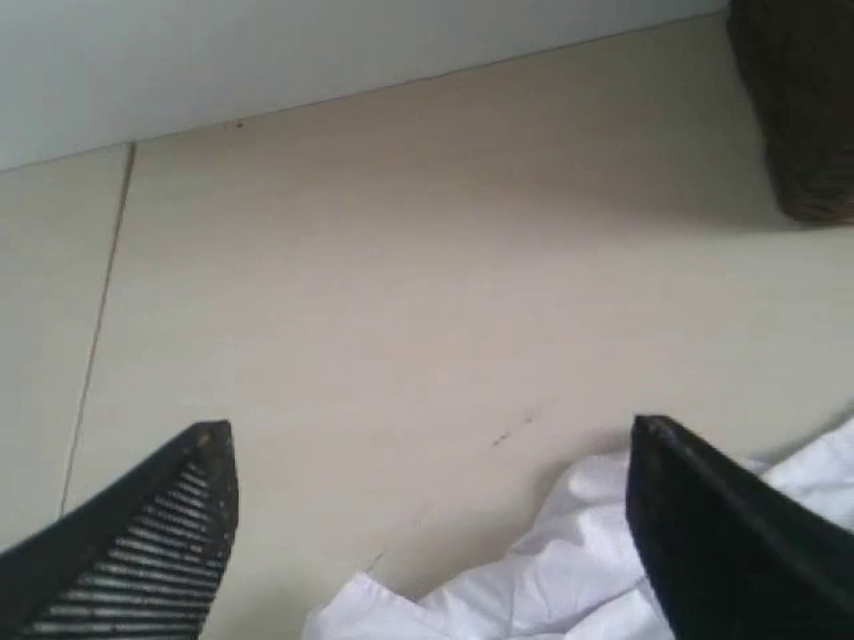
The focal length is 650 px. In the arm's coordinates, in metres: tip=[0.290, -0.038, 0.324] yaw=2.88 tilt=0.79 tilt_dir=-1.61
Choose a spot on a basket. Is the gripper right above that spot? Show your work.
Basket: pixel (801, 108)
Spot straight below the gripper: (541, 541)
Gap right in the picture ~ 0.191 m
Gap up in the picture ~ 0.268 m
Picture right, in the arm's axes = (cos(yaw), sin(yaw)) = (cos(2.88), sin(2.88)) = (-0.966, 0.259)
Picture up, in the arm's axes = (-sin(yaw), cos(yaw)) = (-0.259, -0.966)
Move = gap right * picture right + gap up * picture up = 0.191 * (-0.966, 0.259) + 0.268 * (-0.259, -0.966) = (-0.254, -0.209) m
Goal = tip + move = (0.290, -0.038) + (-0.254, -0.209) = (0.036, -0.247) m
Length of the move = sqrt((-0.254)**2 + (-0.209)**2) = 0.329 m
Lined up (within 0.02 m)? 0.329 >= 0.02, so no
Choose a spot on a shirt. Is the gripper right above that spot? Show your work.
Shirt: pixel (574, 580)
Spot straight below the gripper: (541, 541)
Gap right in the picture ~ 0.018 m
Gap up in the picture ~ -0.022 m
Picture right, in the arm's axes = (cos(yaw), sin(yaw)) = (cos(2.88), sin(2.88)) = (-0.966, 0.259)
Picture up, in the arm's axes = (-sin(yaw), cos(yaw)) = (-0.259, -0.966)
Move = gap right * picture right + gap up * picture up = 0.018 * (-0.966, 0.259) + (-0.022) * (-0.259, -0.966) = (-0.012, 0.026) m
Goal = tip + move = (0.290, -0.038) + (-0.012, 0.026) = (0.278, -0.012) m
Length of the move = sqrt((-0.012)**2 + 0.026**2) = 0.029 m
Lined up (within 0.02 m)? 0.029 >= 0.02, so no
